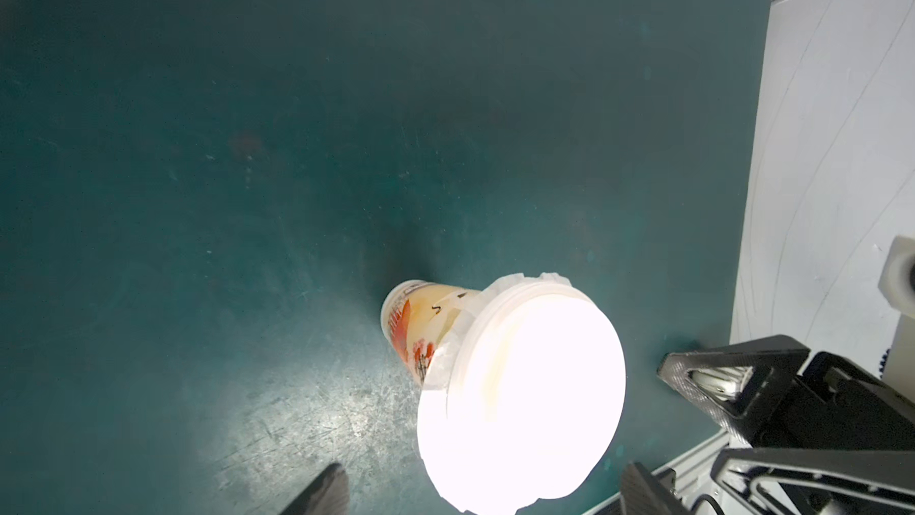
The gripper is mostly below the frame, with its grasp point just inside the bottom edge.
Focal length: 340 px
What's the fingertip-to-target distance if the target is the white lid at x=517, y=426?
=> 44 millimeters
